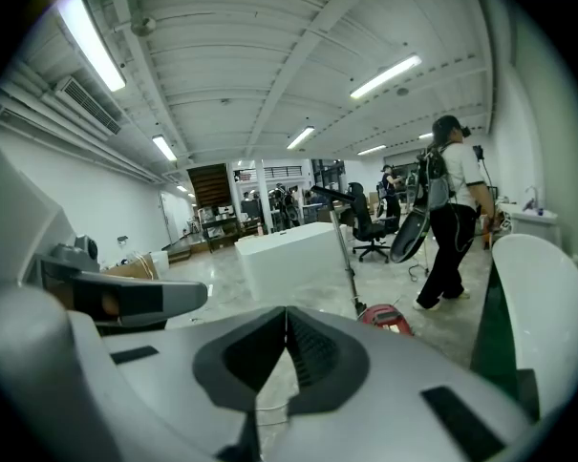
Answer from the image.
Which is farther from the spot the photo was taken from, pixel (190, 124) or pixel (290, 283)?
pixel (190, 124)
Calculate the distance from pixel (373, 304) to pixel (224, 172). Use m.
about 5.45 m
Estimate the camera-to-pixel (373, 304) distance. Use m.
about 1.13 m
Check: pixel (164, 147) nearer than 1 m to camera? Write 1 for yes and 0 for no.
0
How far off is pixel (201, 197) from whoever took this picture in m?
about 4.66 m
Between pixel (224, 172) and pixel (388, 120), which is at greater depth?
pixel (224, 172)
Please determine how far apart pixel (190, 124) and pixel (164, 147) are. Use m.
about 0.66 m
